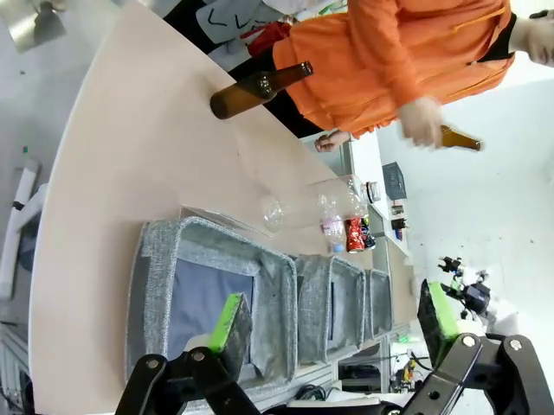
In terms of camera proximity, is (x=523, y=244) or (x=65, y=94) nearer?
(x=65, y=94)

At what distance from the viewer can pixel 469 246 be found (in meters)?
3.119

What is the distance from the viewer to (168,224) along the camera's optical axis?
0.350 metres

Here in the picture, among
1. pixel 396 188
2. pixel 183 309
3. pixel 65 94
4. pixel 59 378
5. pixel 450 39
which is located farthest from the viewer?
pixel 396 188

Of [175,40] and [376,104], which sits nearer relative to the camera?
[175,40]

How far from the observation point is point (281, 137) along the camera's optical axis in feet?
2.522

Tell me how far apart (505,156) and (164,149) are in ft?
11.734

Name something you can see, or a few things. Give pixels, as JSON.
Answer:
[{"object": "brown bottle", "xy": [460, 138]}]

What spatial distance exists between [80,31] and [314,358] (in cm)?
171.8

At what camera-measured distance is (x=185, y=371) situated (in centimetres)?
9.1

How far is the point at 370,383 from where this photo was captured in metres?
2.015

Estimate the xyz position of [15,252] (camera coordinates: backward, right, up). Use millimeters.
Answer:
(-860, -965, -147)

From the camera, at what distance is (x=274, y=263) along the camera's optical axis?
547mm

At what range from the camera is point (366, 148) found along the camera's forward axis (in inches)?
63.25

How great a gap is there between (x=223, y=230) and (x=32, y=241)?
102.5 cm

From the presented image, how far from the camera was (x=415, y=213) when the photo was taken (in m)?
3.611

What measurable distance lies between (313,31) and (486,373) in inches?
31.61

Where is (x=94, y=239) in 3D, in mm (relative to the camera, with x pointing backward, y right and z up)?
(-320, -210, -31)
